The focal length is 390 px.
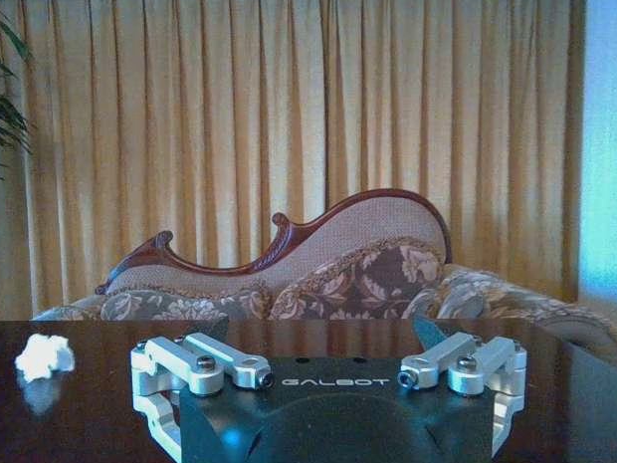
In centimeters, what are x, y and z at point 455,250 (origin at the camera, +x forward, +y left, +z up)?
(244.0, -91.6, -11.8)

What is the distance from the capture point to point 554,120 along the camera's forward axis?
2.389 metres

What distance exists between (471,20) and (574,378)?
2.488 meters

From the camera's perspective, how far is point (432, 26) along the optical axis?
2.367 m

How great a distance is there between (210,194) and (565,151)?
2.189 m

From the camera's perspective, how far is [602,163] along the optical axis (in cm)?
184.5

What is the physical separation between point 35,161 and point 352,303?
85.11 inches

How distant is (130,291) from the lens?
1.635 meters

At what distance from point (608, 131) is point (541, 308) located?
1.272 m

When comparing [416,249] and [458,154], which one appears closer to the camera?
[416,249]

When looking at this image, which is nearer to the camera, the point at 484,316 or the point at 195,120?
the point at 484,316

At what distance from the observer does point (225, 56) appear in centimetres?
234.2

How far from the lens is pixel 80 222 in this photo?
2.416 m

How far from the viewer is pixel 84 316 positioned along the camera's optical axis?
61.52 inches

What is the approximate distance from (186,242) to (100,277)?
2.012 ft

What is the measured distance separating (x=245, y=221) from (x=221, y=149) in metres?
0.461

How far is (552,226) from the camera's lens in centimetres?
242.2

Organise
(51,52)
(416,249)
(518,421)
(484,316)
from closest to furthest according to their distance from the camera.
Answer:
(518,421)
(484,316)
(416,249)
(51,52)

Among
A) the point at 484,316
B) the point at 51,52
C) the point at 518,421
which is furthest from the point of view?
the point at 51,52

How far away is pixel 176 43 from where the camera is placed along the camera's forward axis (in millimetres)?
2340

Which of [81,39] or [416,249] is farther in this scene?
[81,39]

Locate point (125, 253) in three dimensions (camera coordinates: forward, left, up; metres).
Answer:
(2.436, 1.152, -0.138)

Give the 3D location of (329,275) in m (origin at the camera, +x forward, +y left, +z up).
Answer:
(1.625, -0.089, -0.182)
